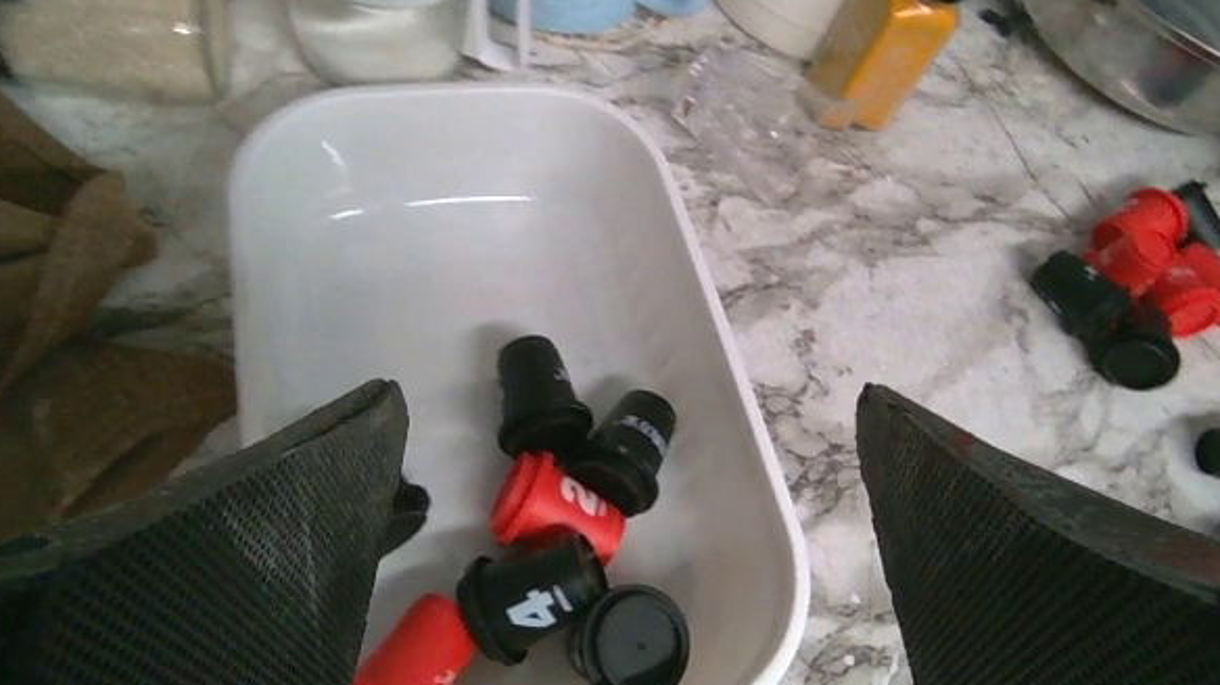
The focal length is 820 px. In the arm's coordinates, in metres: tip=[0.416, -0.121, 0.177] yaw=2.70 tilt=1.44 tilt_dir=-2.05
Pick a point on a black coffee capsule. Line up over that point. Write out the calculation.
Black coffee capsule: at (527, 596)
Spot straight below the gripper: (510, 573)
Error right in the picture ≈ 0.005 m
Error up in the picture ≈ -0.006 m
Picture right, in the arm's axes = (cos(yaw), sin(yaw)) = (cos(2.70), sin(2.70)) = (-0.904, 0.427)
Picture up, in the arm's axes = (-sin(yaw), cos(yaw)) = (-0.427, -0.904)
Move = error right * picture right + error up * picture up = 0.005 * (-0.904, 0.427) + (-0.006) * (-0.427, -0.904) = (-0.002, 0.008) m
New position = tip + move = (0.416, -0.121) + (-0.002, 0.008) = (0.414, -0.113) m
Length of the move = sqrt((-0.002)^2 + 0.008^2) = 0.008 m
Lined up before moving (within 0.02 m)? 0.008 < 0.02, so yes
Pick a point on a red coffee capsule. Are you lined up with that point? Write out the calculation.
Red coffee capsule: at (542, 502)
Spot straight below the gripper: (510, 573)
Error right in the picture ≈ 0.009 m
Error up in the picture ≈ 0.025 m
Picture right, in the arm's axes = (cos(yaw), sin(yaw)) = (cos(2.70), sin(2.70)) = (-0.904, 0.427)
Picture up, in the arm's axes = (-sin(yaw), cos(yaw)) = (-0.427, -0.904)
Move = error right * picture right + error up * picture up = 0.009 * (-0.904, 0.427) + 0.025 * (-0.427, -0.904) = (-0.019, -0.019) m
New position = tip + move = (0.416, -0.121) + (-0.019, -0.019) = (0.397, -0.140) m
Length of the move = sqrt((-0.019)^2 + (-0.019)^2) = 0.027 m
Lined up (within 0.02 m)? 0.027 >= 0.02, so no
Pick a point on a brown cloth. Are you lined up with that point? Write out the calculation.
Brown cloth: at (82, 422)
Spot straight below the gripper: (510, 573)
Error right in the picture ≈ -0.134 m
Error up in the picture ≈ 0.035 m
Picture right, in the arm's axes = (cos(yaw), sin(yaw)) = (cos(2.70), sin(2.70)) = (-0.904, 0.427)
Picture up, in the arm's axes = (-sin(yaw), cos(yaw)) = (-0.427, -0.904)
Move = error right * picture right + error up * picture up = -0.134 * (-0.904, 0.427) + 0.035 * (-0.427, -0.904) = (0.106, -0.089) m
New position = tip + move = (0.416, -0.121) + (0.106, -0.089) = (0.522, -0.210) m
Length of the move = sqrt(0.106^2 + (-0.089)^2) = 0.138 m
Lined up (within 0.02 m)? 0.138 >= 0.02, so no
